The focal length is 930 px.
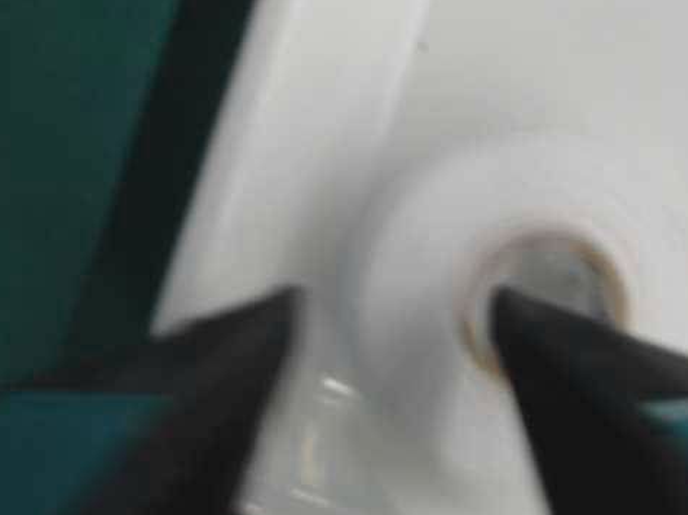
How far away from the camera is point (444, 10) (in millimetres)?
220

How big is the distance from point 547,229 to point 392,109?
4.6 cm

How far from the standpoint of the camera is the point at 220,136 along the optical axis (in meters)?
0.219

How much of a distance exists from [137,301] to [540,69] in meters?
0.112

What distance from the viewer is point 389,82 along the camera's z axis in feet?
0.723

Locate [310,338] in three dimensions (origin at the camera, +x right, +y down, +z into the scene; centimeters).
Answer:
(-0.8, 1.9, 21.9)

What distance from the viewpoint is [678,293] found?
0.204 meters

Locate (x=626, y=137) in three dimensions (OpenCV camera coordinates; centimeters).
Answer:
(6.5, -2.8, 21.1)

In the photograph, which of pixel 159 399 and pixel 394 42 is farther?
pixel 394 42

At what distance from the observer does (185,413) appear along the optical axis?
125mm

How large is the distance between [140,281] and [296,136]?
0.175 ft

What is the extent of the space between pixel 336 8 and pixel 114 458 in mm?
136

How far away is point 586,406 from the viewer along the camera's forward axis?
0.128 meters

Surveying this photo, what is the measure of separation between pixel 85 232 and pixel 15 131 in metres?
0.031

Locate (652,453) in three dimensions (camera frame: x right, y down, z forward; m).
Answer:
(0.037, 0.023, 0.109)

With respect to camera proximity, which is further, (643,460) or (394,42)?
(394,42)

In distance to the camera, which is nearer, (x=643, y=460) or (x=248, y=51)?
(x=643, y=460)

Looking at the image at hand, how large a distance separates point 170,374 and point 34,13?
0.462 feet

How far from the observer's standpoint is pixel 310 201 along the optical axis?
21.6 cm

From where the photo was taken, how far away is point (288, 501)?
0.219 meters

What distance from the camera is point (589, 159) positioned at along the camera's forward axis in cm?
20.6
